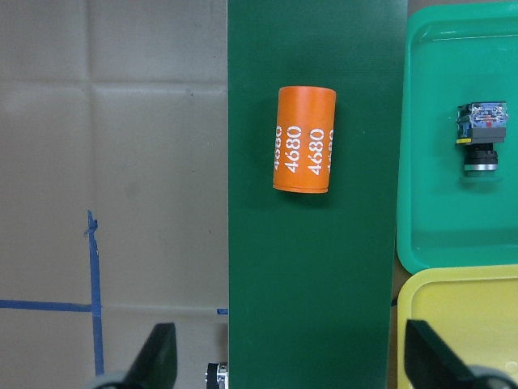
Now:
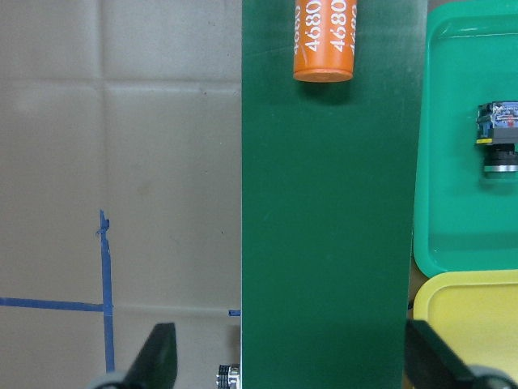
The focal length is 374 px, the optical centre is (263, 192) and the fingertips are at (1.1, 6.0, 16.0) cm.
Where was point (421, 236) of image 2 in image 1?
[404, 233]
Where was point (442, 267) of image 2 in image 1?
[425, 264]
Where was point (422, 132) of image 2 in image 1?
[403, 132]
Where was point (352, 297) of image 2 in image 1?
[337, 296]
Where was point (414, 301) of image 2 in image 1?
[398, 297]
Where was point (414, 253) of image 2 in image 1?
[397, 250]
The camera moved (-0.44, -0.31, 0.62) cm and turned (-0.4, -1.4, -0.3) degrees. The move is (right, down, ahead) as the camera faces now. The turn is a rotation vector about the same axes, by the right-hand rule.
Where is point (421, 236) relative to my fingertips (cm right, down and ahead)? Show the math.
In image 1: (404, 233)
Lens distortion: small
Corrected for the turn = (404, 233) rotated by (0.4, 1.4, 0.3) degrees = (414, 232)
Disparity in x = 414 - 421 = -7 px, too small to triangulate
Depth by eye ≈ 36.4 cm
Right of the camera = (x - centre x) * depth / focal length = (421 - 263) * 36.4 / 374 = 15.4 cm
Down from the camera = (y - centre y) * depth / focal length = (236 - 192) * 36.4 / 374 = 4.3 cm
Offset = (right, down, depth) - fingertips = (15.4, 4.3, 36.4) - (1.1, 6.0, 16.0) = (14.3, -1.7, 20.4) cm
Is that point where the fingertips would close? no
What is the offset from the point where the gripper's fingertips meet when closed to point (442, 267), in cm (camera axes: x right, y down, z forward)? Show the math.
In image 1: (425, 264)
Lens distortion: small
Corrected for the turn = (425, 264) rotated by (0.4, 1.4, 0.3) degrees = (435, 263)
Disparity in x = 435 - 442 = -7 px, too small to triangulate
Depth by eye ≈ 36.7 cm
Right of the camera = (x - centre x) * depth / focal length = (442 - 263) * 36.7 / 374 = 17.6 cm
Down from the camera = (y - centre y) * depth / focal length = (267 - 192) * 36.7 / 374 = 7.4 cm
Offset = (right, down, depth) - fingertips = (17.6, 7.4, 36.7) - (1.1, 6.0, 16.0) = (16.5, 1.4, 20.7) cm
Is that point where the fingertips would close? no
